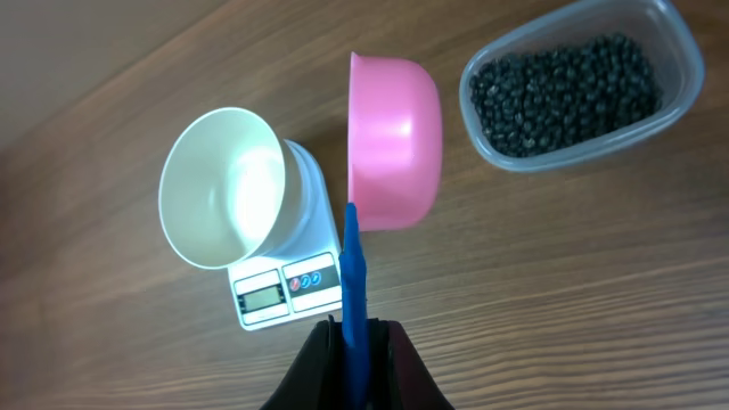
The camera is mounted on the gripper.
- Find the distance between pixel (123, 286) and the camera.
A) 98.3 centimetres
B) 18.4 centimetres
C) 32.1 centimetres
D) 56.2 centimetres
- D) 56.2 centimetres
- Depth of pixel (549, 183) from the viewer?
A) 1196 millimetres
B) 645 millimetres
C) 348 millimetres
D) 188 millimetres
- C) 348 millimetres
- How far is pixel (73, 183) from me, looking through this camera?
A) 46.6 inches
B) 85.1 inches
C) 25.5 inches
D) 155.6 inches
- C) 25.5 inches
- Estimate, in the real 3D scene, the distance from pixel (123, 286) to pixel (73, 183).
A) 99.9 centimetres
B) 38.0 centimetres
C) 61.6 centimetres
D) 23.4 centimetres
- D) 23.4 centimetres
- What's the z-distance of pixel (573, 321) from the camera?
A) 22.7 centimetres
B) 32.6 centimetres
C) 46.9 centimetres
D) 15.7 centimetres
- B) 32.6 centimetres
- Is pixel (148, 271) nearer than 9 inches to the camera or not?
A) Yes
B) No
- B) No
